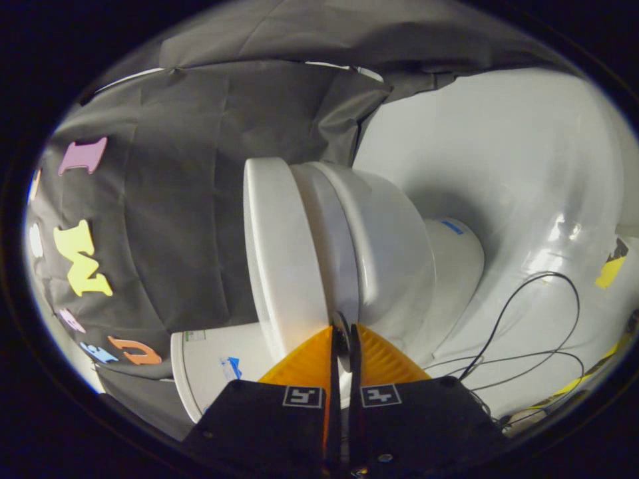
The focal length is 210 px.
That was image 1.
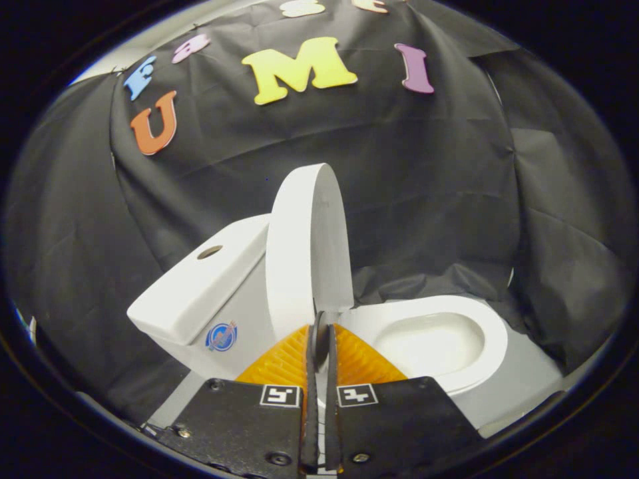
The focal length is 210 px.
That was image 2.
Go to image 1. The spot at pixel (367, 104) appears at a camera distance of 62.9 centimetres.
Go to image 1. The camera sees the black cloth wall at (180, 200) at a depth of 69.9 centimetres.
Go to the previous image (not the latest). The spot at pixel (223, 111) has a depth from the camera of 58.1 centimetres.
